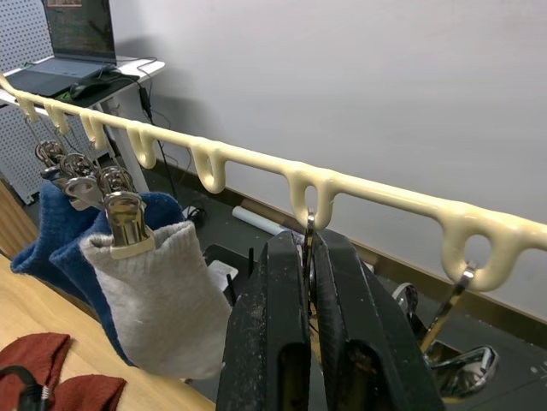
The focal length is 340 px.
The spot at column 420, row 22 appears at a camera distance of 654 mm.
Measured in 3D, the distance from the spot at column 420, row 22 to the small metal clip near column 310, row 231 is 724 mm.
The small metal clip near column 310, row 231 has a depth from the camera of 95 mm.
In this image, the depth of the spot at column 252, row 344 is roughly 61 mm.
The camera depth at the spot at column 55, row 39 is 1119 mm.
In the depth comparison of the spot at column 22, row 364 and the spot at column 291, row 284, the closer one is the spot at column 291, row 284.
As the crow flies, the spot at column 402, row 61 to the spot at column 252, row 344 is 784 mm.
The spot at column 402, row 61 lies at roughly 714 mm from the camera.
